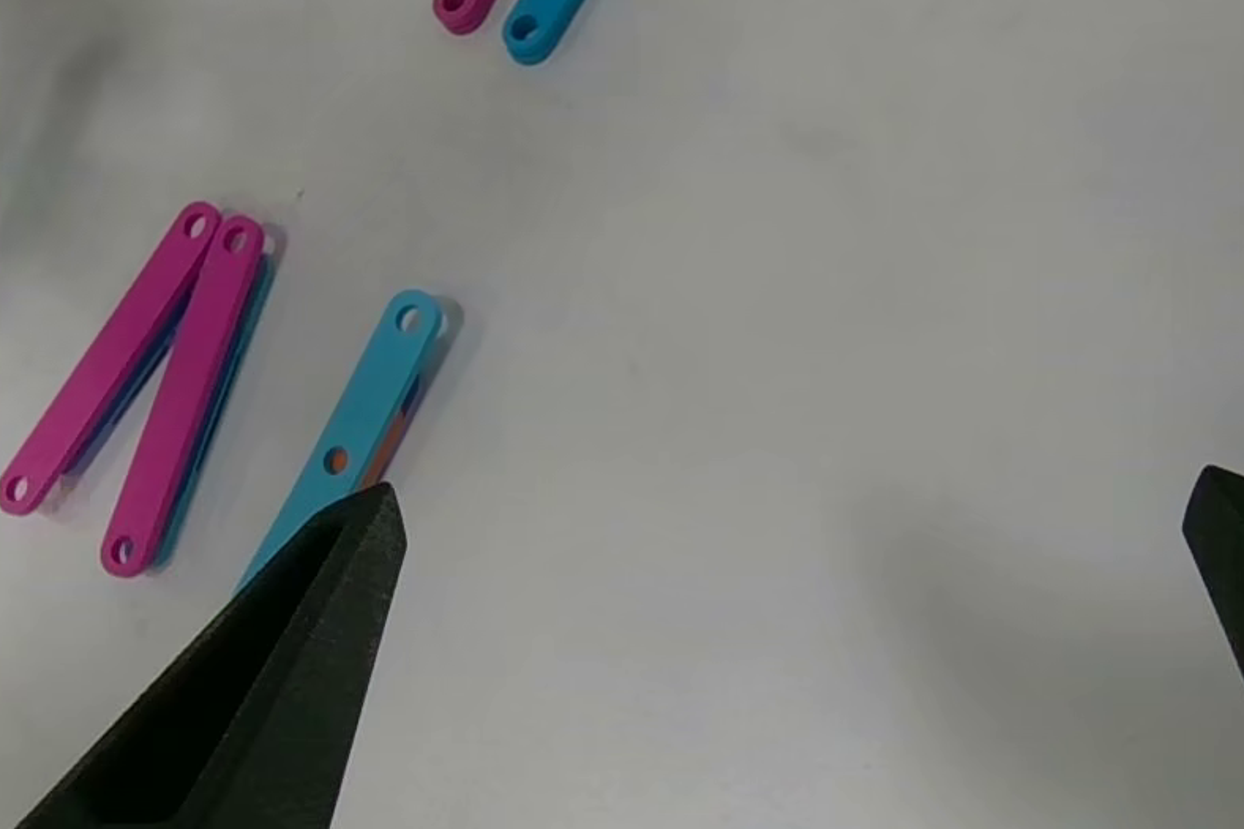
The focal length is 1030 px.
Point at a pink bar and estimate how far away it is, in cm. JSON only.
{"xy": [199, 354], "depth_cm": 34.5}
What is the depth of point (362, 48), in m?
0.370
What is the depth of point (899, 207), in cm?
29.6
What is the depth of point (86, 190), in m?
0.397
